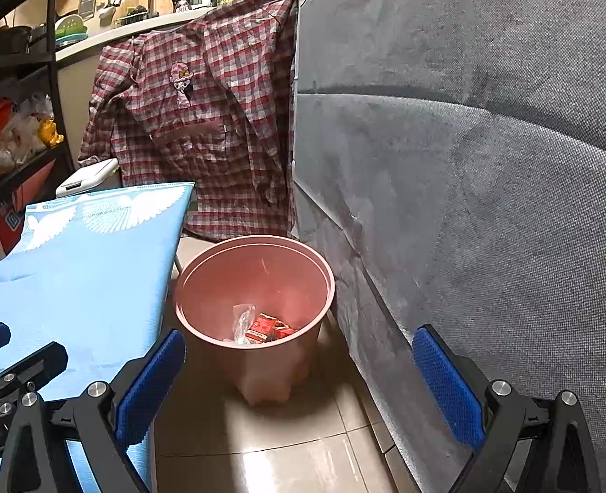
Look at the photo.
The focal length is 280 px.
* **the point at (212, 486)/the point at (489, 131) closer to camera:** the point at (489, 131)
* **the point at (244, 431) distance from viewpoint:** 46.0 cm
* **the point at (429, 218) distance from viewpoint:** 18.8 cm
